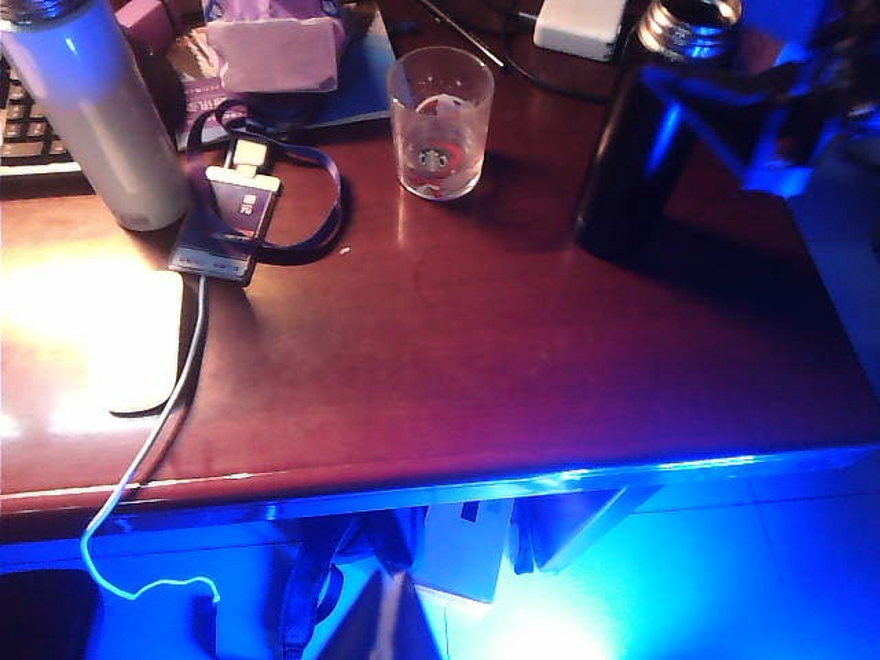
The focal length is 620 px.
After going 9.8 in forward, am I still short of the thermos near x=635, y=131? Reply YES or NO.

YES

What's the left-right separation from the fingertips to the thermos near x=635, y=131?

That's 4.8 in right.

